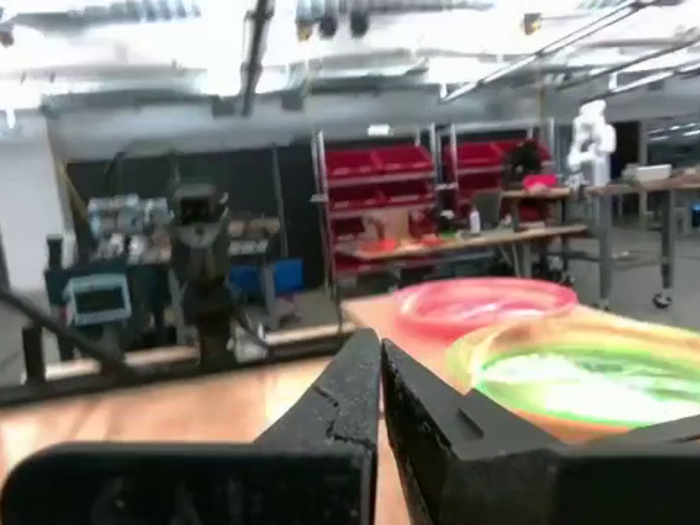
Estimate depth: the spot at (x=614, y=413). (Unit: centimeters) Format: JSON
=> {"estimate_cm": 24.2}
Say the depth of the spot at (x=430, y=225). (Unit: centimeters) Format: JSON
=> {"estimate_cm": 354.6}
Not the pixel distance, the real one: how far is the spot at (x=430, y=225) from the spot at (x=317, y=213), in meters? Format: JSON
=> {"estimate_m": 1.269}
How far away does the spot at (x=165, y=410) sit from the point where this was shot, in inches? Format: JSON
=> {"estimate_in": 24.7}
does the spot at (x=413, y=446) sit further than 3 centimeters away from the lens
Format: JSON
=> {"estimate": true}
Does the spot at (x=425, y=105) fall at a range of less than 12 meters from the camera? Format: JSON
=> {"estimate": true}
